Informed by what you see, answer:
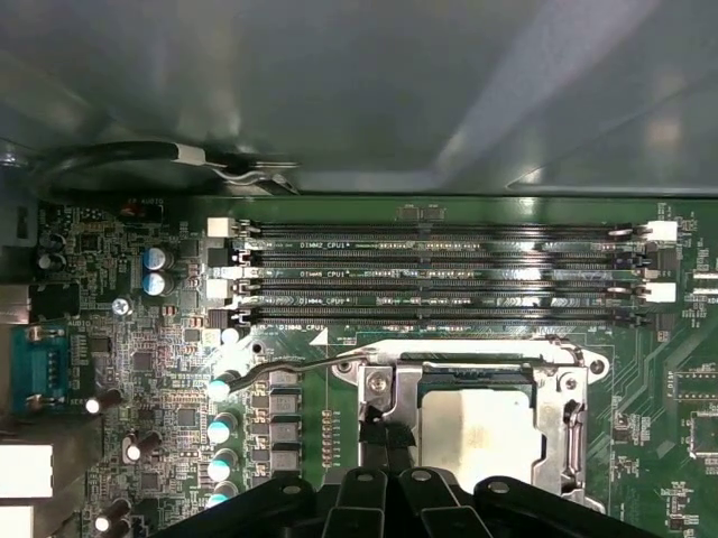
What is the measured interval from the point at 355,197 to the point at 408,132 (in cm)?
6.1

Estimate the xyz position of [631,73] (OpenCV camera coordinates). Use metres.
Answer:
(0.042, -0.031, 0.068)

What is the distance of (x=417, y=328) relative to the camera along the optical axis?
0.542ft

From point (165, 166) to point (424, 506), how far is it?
0.114m

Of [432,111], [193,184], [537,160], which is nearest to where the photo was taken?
[432,111]

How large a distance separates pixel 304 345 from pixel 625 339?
12.2cm

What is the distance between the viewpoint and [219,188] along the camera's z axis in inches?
6.23

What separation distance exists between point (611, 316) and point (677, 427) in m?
0.052

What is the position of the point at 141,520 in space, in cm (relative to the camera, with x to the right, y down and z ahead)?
(-8.0, 9.0, 16.1)

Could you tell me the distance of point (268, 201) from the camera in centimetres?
16.4

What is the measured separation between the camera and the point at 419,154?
12.1 centimetres

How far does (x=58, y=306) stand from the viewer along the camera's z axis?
0.507 feet

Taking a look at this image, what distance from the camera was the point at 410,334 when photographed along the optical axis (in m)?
0.166

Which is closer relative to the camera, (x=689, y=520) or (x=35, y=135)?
(x=35, y=135)

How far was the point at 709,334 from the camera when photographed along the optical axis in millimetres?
167

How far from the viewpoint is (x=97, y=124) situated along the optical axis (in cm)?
9.8

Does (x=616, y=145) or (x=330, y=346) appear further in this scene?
(x=330, y=346)

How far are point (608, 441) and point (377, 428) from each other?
90mm

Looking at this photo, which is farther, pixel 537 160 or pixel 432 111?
pixel 537 160

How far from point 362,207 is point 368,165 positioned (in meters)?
0.026

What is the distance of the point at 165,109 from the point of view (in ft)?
0.301

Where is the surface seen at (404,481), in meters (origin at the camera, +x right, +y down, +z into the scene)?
(0.012, 0.054, 0.116)

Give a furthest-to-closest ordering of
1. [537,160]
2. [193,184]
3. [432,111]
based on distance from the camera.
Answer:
[193,184], [537,160], [432,111]
